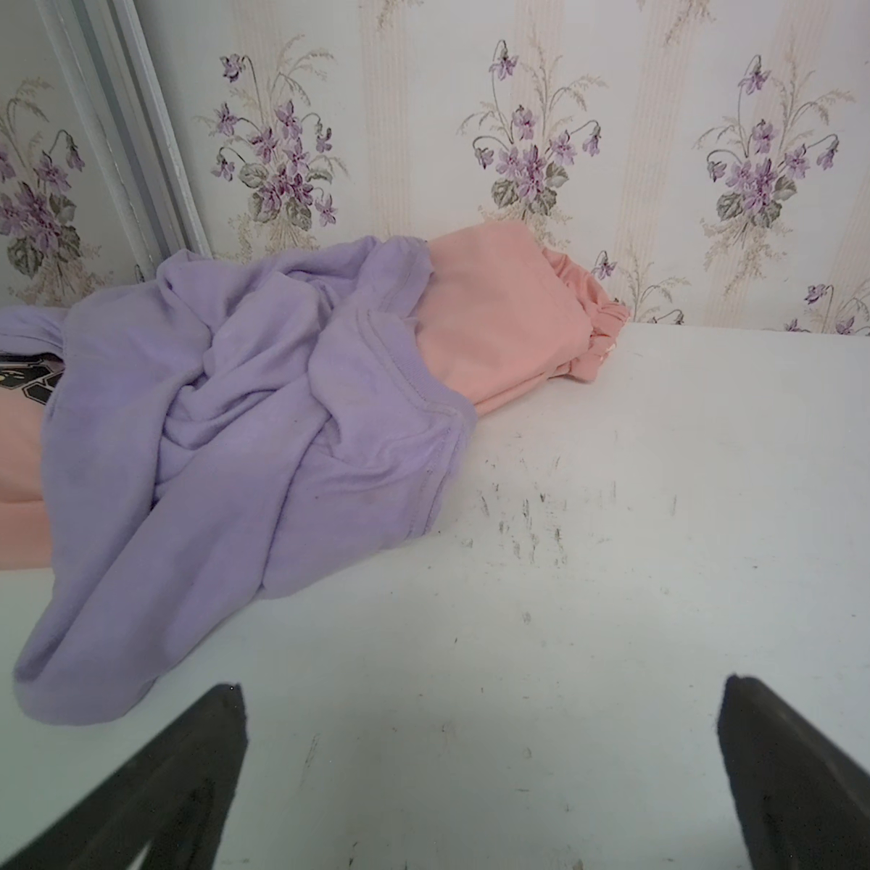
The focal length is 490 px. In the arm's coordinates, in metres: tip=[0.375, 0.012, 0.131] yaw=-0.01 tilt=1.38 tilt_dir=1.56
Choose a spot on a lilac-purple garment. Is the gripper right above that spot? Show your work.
Lilac-purple garment: at (257, 433)
Where the gripper would land: below the image
Gap right in the image ~ -0.111 m
Gap up in the image ~ 0.149 m
Image right, in the arm's axes = (cos(yaw), sin(yaw)) = (cos(-0.01), sin(-0.01)) = (1.000, -0.010)
Image up, in the arm's axes = (-sin(yaw), cos(yaw)) = (0.010, 1.000)
Move = gap right * image right + gap up * image up = -0.111 * (1.000, -0.010) + 0.149 * (0.010, 1.000) = (-0.110, 0.150) m
New position = tip + move = (0.375, 0.012) + (-0.110, 0.150) = (0.265, 0.162) m
Distance to move = sqrt((-0.110)**2 + 0.150**2) = 0.186 m
Lined up (within 0.02 m)? 0.186 >= 0.02, so no
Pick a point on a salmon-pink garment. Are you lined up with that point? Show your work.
Salmon-pink garment: at (518, 315)
Where the gripper would land: below the image
Gap right in the image ~ 0.026 m
Gap up in the image ~ 0.270 m
Image right, in the arm's axes = (cos(yaw), sin(yaw)) = (cos(-0.01), sin(-0.01)) = (1.000, -0.010)
Image up, in the arm's axes = (-sin(yaw), cos(yaw)) = (0.010, 1.000)
Move = gap right * image right + gap up * image up = 0.026 * (1.000, -0.010) + 0.270 * (0.010, 1.000) = (0.029, 0.270) m
New position = tip + move = (0.375, 0.012) + (0.029, 0.270) = (0.404, 0.282) m
Distance to move = sqrt(0.029**2 + 0.270**2) = 0.272 m
Lined up (within 0.02 m)? 0.272 >= 0.02, so no
